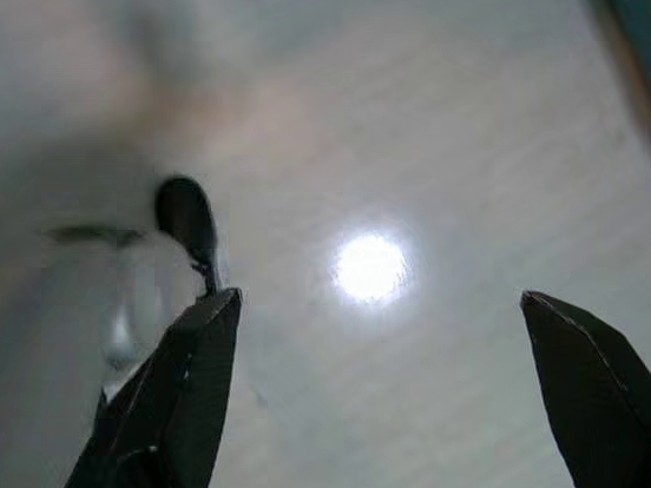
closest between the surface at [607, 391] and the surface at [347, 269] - the surface at [607, 391]
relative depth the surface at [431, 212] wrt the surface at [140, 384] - 50.6 cm
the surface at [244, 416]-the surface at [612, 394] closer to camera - the surface at [612, 394]
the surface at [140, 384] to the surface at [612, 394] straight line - 7.6 cm
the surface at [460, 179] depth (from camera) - 58.3 cm
